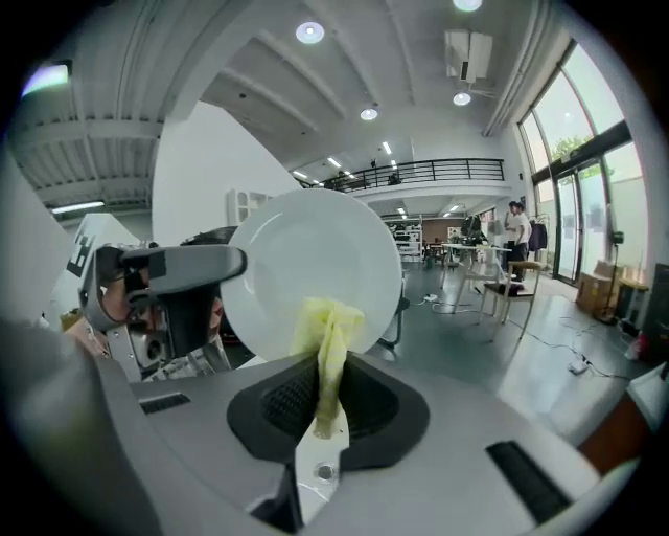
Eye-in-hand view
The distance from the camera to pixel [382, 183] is 5.5 metres.
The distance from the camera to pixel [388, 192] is 5.1 metres.
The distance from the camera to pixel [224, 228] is 1.2 metres.
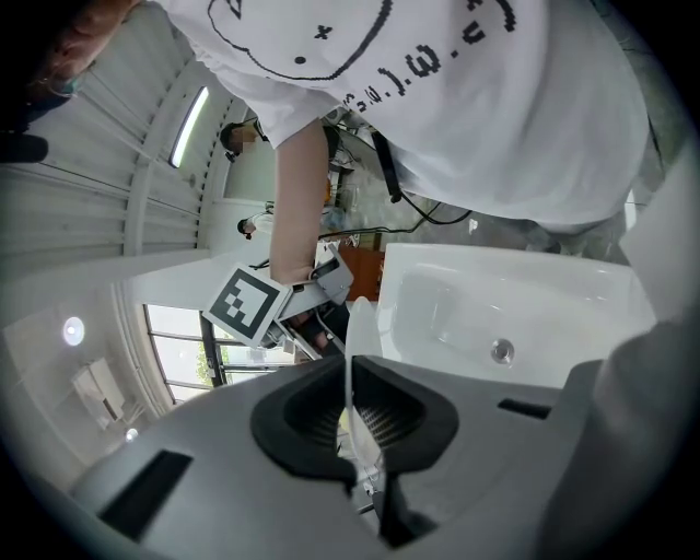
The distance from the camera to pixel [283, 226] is 0.2 metres.
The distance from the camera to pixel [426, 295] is 0.4 metres.
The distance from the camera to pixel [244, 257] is 3.1 metres.
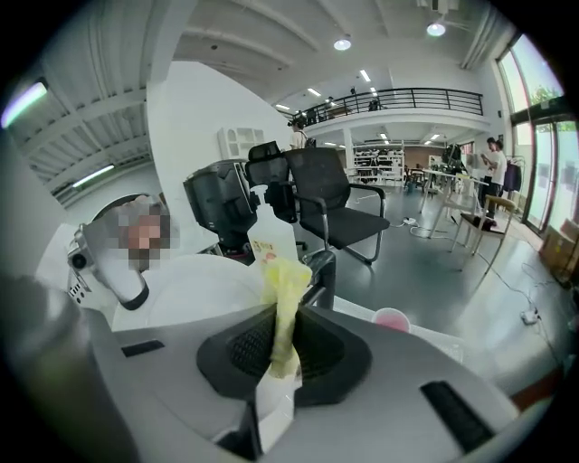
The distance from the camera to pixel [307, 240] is 1.6 metres.
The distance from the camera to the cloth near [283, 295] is 0.1 metres.
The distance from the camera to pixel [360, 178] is 5.0 metres.
